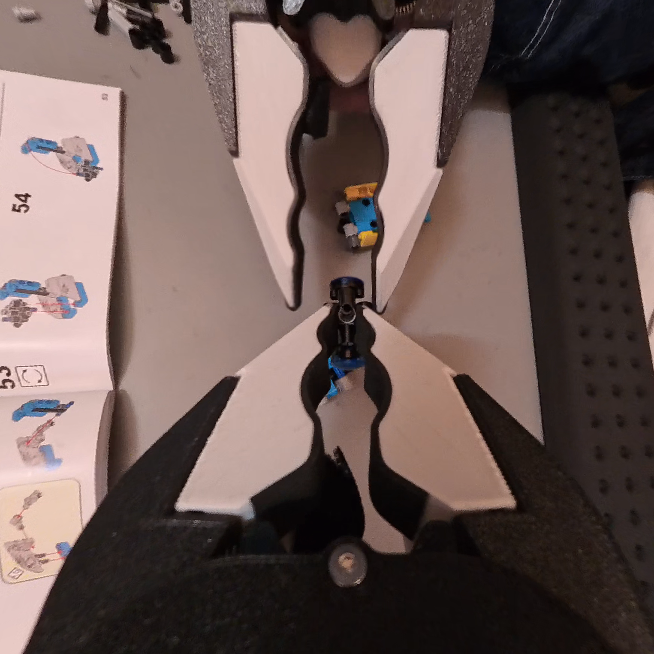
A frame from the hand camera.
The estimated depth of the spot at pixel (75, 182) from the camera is 20.9cm.
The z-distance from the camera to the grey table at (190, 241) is 21.7cm.
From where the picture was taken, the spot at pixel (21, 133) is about 21.0cm away.
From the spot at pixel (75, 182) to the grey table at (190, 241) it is 6.6cm.
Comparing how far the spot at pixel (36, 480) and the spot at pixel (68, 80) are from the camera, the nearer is the spot at pixel (36, 480).
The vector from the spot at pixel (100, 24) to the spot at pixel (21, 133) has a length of 8.7cm.
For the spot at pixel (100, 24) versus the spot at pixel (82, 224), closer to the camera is the spot at pixel (82, 224).
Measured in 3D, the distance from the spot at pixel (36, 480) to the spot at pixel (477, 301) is 27.0cm.
